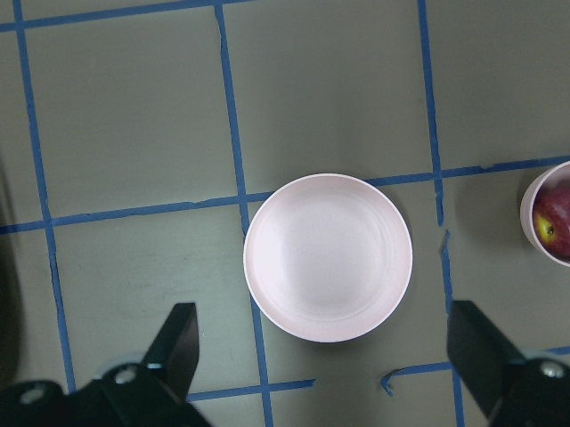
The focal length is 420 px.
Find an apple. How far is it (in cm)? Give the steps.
Pixel: (550, 209)
Opposite edges: (551, 189), (551, 253)
Apparent span = 253 - 189 = 64 px
Physical span ≈ 7.4 cm
Depth = focal length * physical span / apparent span = 420 * 7.4 / 64 = 48.6 cm
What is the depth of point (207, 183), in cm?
50.8
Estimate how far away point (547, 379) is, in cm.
9.6
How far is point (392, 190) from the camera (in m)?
0.510
